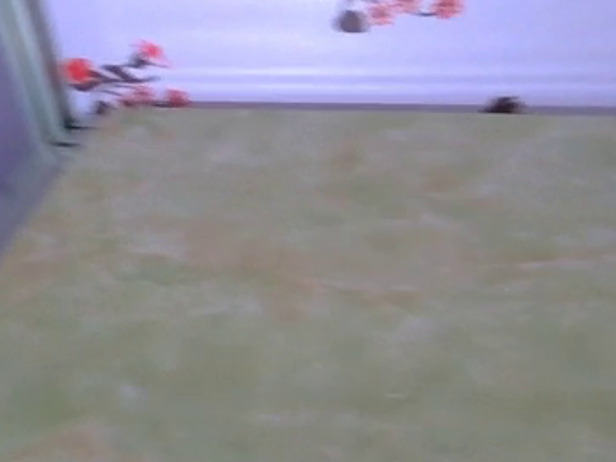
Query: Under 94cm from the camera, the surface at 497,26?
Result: Yes.
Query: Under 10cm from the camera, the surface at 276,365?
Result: No.
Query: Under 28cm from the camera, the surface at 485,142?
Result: No.
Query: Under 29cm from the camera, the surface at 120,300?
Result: No.
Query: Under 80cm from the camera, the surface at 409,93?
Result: Yes.
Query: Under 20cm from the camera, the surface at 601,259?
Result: No.
